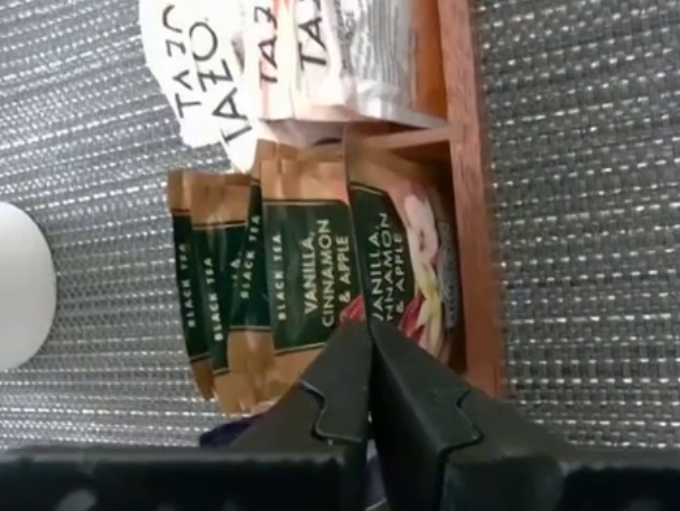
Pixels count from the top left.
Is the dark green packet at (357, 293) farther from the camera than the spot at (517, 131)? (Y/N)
N
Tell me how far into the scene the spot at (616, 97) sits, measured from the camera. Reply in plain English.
17.5 cm.
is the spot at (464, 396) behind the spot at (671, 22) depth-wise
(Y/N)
N
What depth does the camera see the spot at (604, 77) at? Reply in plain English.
Estimated at 17.6 cm.
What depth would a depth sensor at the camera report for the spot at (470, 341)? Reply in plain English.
Roughly 14.5 cm from the viewpoint.
